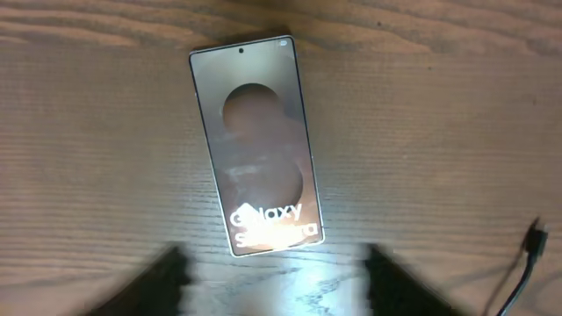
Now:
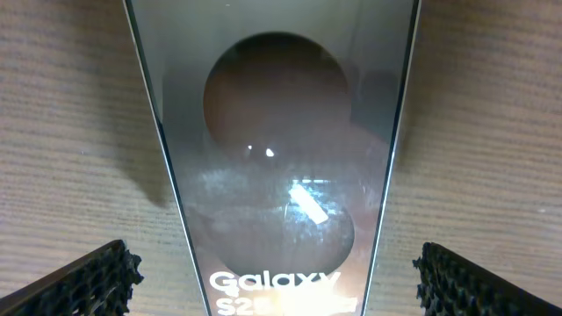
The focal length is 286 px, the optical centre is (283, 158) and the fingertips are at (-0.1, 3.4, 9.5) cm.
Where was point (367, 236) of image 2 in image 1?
[309, 176]
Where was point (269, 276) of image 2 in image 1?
[262, 211]
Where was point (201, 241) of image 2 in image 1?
[226, 193]
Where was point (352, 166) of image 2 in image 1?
[291, 137]
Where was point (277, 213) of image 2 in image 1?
[261, 168]
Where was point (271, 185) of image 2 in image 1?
[256, 152]
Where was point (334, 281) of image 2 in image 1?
[299, 210]
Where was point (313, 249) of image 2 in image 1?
[283, 191]
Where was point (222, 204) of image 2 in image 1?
[233, 165]
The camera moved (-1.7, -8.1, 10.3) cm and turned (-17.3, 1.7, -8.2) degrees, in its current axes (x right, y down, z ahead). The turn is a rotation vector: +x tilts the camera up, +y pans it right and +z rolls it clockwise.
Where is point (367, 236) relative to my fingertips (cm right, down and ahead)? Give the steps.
Same point in image 1: (309, 176)
Lens distortion: small
Corrected for the turn = (309, 176) rotated by (17.3, -1.7, 8.2) degrees = (304, 92)
Disparity in y = 92 − 236 = -144 px
Pixels from centre = 92 − 158 = -66 px
Depth = (focal length × move down − pixels from centre × move ahead) / disparity = (286 × (-8.1) − (-66) × 10.3) / (-144) = (-2316.6 − (-679.8)) / (-144) = -1636.8 / (-144) = 11.4 cm
Right of the camera = (x − centre x) × depth / focal length = (367 − 283) × 11.4 / 286 = 3.3 cm
Down from the camera = (y − centre y) × depth / focal length = (236 − 158) × 11.4 / 286 = 3.1 cm
Offset = (right, down, depth) − fingertips = (3.3, 3.1, 11.4) − (-0.1, 3.4, 9.5) = (3.4, -0.3, 1.9) cm
Between the fingers? no
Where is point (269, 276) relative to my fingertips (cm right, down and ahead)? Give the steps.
Same point in image 1: (262, 211)
Lens distortion: small
Corrected for the turn = (262, 211) rotated by (17.3, -1.7, 8.2) degrees = (252, 120)
Disparity in y = 120 − 276 = -156 px
Pixels from centre = 120 − 158 = -38 px
Depth = (focal length × move down − pixels from centre × move ahead) / disparity = (286 × (-8.1) − (-38) × 10.3) / (-156) = (-2316.6 − (-391.4)) / (-156) = -1925.2 / (-156) = 12.3 cm
Right of the camera = (x − centre x) × depth / focal length = (269 − 283) × 12.3 / 286 = -0.6 cm
Down from the camera = (y − centre y) × depth / focal length = (276 − 158) × 12.3 / 286 = 5.1 cm
Offset = (right, down, depth) − fingertips = (-0.6, 5.1, 12.3) − (-0.1, 3.4, 9.5) = (-0.5, 1.7, 2.8) cm
Between the fingers? no
